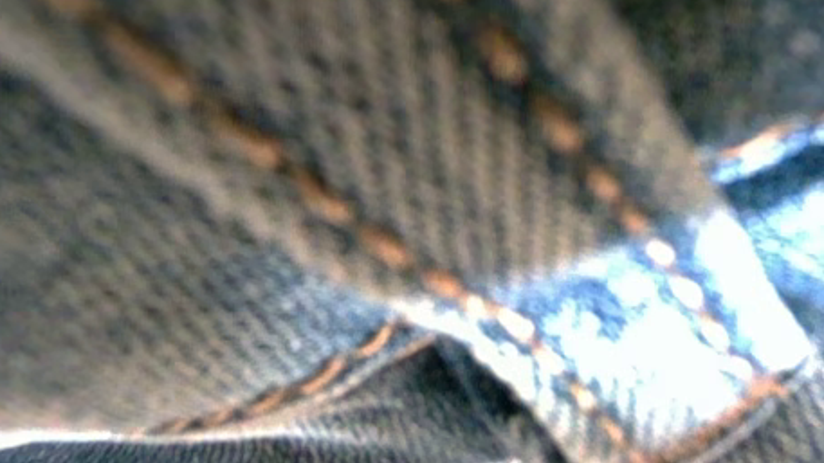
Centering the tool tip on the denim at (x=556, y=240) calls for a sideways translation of two centimetres right.
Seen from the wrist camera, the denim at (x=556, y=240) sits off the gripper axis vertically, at four centimetres up.
